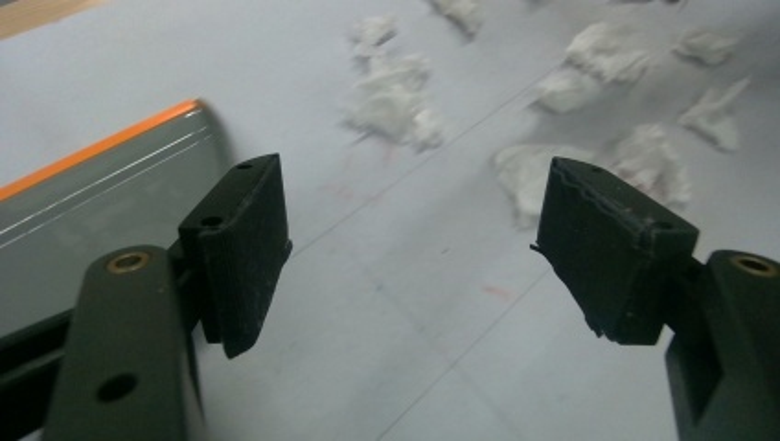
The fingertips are 9.9 centimeters off the table.
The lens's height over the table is 19.0 centimeters.
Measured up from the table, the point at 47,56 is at 0.0 centimeters.
